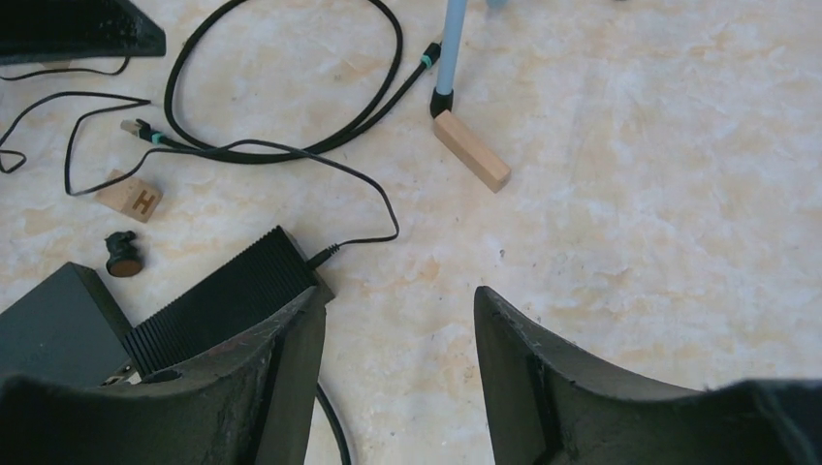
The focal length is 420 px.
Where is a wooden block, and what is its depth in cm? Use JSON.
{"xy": [489, 169], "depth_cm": 32.3}
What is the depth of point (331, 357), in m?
0.311
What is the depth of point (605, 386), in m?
0.065
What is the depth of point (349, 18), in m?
0.414
